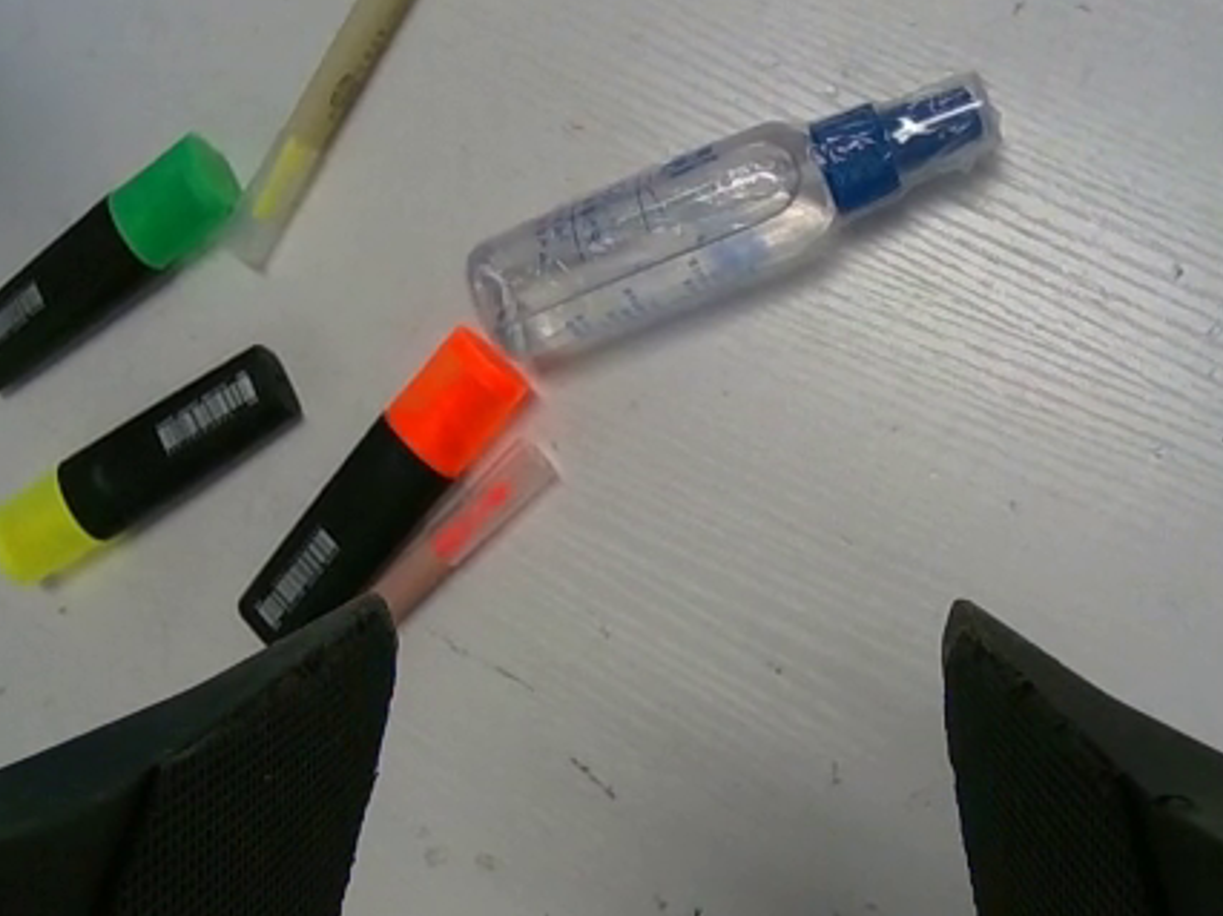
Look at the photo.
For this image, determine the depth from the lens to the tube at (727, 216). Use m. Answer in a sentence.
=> The distance between the lens and the tube at (727, 216) is 0.263 meters.
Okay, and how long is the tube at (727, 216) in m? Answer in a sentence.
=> At full length, the tube at (727, 216) measures close to 0.131 meters.
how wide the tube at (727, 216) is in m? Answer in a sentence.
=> Edge to edge, the tube at (727, 216) spans 0.035 meters.
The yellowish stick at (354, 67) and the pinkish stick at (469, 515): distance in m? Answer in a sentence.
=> A string stretched from the yellowish stick at (354, 67) to the pinkish stick at (469, 515) would measure 0.131 meters.
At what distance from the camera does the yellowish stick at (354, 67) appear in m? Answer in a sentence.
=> Measured from the camera, the yellowish stick at (354, 67) is 0.314 meters away.
